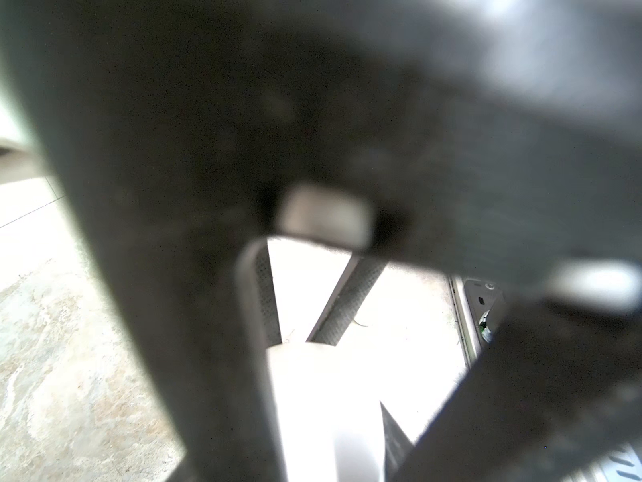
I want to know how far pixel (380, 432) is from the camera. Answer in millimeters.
Approximately 67 mm.

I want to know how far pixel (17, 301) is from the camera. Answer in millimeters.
Approximately 383 mm.

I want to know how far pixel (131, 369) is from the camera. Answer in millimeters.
Approximately 314 mm.

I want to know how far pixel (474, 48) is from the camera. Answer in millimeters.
Approximately 28 mm.

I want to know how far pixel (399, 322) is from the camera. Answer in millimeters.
Approximately 403 mm.

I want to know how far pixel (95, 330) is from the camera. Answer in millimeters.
Approximately 353 mm.

